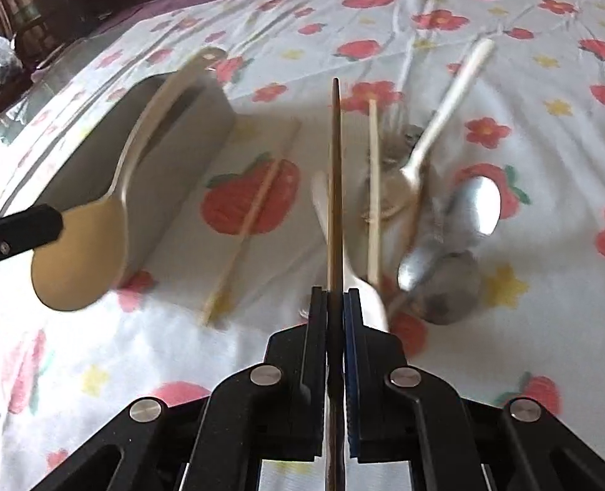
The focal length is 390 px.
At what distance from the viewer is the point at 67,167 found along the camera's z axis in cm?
30.9

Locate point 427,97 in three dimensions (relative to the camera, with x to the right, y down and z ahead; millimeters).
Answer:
(107, -126, 300)

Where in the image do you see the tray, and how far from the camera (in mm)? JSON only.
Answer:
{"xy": [206, 123], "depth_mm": 309}

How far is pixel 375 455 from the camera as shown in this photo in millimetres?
68

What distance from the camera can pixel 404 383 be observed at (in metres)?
0.078

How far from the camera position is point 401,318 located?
20.1 centimetres

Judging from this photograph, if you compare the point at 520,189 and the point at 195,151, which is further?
the point at 195,151

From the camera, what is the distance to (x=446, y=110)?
22.3 cm

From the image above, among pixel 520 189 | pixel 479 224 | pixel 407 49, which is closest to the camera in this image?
pixel 479 224

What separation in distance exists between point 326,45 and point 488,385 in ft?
1.270

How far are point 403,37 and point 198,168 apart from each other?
26.6 cm

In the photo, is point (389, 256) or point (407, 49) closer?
point (389, 256)

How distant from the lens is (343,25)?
16.74 inches

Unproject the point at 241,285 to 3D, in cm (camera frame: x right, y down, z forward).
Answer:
(-3.9, 2.6, 24.3)

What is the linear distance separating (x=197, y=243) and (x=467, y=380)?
0.657ft

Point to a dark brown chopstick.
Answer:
(335,173)

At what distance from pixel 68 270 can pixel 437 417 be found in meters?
0.186

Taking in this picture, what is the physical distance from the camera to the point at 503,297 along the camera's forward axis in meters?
0.189

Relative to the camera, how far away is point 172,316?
243mm
